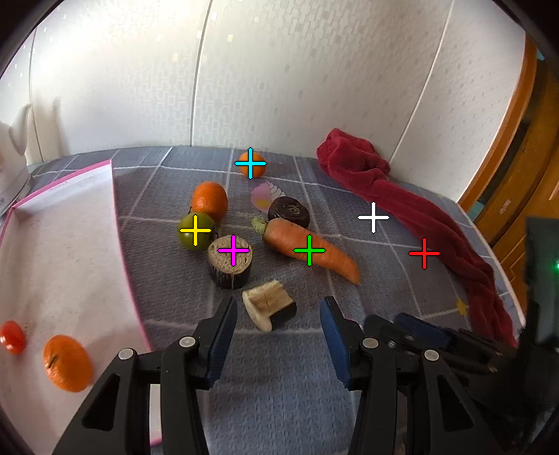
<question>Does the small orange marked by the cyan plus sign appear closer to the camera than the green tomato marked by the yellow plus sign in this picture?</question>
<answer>no</answer>
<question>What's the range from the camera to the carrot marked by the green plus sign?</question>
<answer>188 mm</answer>
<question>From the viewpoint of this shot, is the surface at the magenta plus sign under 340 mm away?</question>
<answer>yes</answer>
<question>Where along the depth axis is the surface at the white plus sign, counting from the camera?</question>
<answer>286 mm</answer>
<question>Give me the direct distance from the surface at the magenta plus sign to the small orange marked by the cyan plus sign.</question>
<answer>147 mm</answer>
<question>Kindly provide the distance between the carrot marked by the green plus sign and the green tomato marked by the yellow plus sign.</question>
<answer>99 mm</answer>
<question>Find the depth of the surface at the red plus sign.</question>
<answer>261 mm</answer>
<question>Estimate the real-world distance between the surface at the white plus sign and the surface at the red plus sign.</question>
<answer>96 mm</answer>
